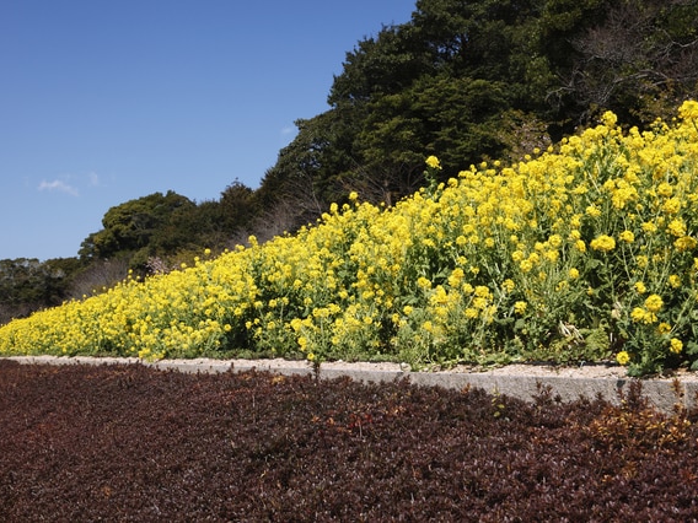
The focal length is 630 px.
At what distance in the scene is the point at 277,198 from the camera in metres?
33.0

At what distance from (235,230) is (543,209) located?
31.6m

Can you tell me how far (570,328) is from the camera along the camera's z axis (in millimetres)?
4114

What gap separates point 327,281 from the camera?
6275 millimetres

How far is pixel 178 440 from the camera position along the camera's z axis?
381cm

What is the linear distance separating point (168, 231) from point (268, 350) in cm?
3448

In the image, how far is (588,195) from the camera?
4488mm

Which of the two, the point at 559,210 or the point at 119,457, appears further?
the point at 559,210

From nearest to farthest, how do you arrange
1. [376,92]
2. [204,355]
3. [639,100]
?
[204,355] → [639,100] → [376,92]

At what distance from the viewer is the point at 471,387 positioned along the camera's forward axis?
373cm

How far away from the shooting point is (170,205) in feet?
164

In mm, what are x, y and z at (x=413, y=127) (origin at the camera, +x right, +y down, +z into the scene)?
(2662, -5554, 26175)

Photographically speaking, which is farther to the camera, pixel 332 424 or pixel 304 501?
pixel 332 424

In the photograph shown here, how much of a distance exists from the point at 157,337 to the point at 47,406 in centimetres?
250

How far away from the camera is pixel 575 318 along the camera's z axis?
13.7 feet

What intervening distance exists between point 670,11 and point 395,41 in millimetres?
14820

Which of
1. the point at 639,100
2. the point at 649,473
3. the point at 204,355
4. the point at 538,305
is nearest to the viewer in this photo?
the point at 649,473

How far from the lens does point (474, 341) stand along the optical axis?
427 cm

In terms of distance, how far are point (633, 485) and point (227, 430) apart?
2.24 metres

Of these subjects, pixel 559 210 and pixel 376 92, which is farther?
pixel 376 92

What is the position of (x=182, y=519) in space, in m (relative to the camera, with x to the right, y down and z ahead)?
(-0.78, 1.21, 2.96)

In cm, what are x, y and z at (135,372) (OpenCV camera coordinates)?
(-211, 110, 630)

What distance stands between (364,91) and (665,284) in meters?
30.0
